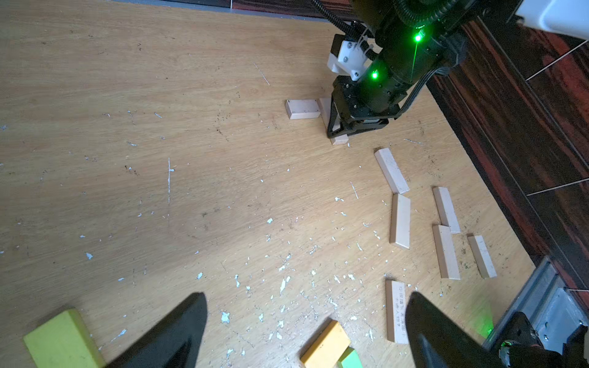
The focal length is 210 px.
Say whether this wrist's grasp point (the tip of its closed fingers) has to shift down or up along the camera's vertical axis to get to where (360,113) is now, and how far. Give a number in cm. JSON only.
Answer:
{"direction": "up", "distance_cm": 14.3}

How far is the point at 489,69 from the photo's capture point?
1.663ft

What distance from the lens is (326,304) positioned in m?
0.279

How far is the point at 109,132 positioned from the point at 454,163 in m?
0.666

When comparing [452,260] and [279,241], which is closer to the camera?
[279,241]

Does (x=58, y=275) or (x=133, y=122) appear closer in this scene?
(x=58, y=275)

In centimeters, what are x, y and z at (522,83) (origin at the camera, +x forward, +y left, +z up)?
(46.8, -50.1, 22.0)

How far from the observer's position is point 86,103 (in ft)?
0.840

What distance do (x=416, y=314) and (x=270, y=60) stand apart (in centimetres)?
43.1

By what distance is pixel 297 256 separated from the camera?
28.7cm

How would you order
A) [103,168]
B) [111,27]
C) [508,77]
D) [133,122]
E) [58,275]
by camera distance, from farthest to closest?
[508,77], [111,27], [133,122], [103,168], [58,275]

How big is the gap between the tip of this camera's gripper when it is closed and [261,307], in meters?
0.184

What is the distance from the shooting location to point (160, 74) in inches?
12.03

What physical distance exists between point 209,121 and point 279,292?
0.247m

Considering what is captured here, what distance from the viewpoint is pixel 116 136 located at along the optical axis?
255 mm

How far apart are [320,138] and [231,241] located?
0.735 ft

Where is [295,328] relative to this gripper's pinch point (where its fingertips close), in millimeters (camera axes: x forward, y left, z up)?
(160, 8, -115)

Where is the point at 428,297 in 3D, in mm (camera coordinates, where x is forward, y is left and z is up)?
(344, -211, -174)

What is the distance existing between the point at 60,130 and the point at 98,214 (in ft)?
0.348

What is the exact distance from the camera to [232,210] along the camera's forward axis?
27.6 cm

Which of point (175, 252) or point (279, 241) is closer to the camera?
point (175, 252)

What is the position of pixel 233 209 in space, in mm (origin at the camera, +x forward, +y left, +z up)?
(277, 91, -30)

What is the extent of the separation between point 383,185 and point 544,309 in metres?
0.434

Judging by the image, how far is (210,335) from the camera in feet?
0.732

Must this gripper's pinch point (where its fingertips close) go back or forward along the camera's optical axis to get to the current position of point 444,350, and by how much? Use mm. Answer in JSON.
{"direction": "back", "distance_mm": 26}

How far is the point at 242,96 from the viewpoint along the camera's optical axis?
346 millimetres

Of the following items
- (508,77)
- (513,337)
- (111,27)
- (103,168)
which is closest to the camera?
(103,168)
